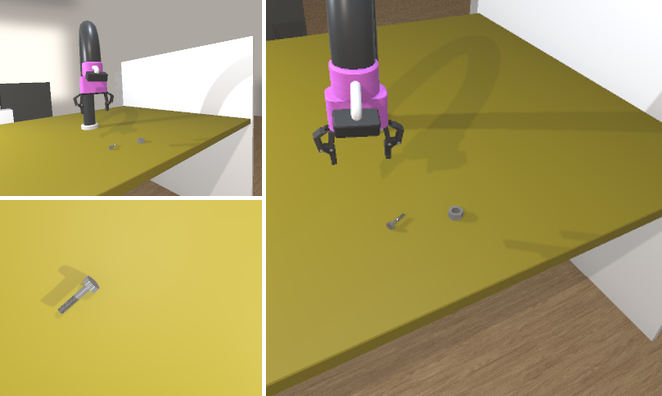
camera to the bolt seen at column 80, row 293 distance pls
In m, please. 0.235m
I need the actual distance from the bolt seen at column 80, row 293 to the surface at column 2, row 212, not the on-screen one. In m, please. 0.088m
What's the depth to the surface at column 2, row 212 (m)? 0.233m
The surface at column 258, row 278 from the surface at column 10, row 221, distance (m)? 0.217m
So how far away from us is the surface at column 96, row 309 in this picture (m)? 0.248m
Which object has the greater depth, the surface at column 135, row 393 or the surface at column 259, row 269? the surface at column 135, row 393
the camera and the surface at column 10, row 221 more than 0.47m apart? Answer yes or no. no
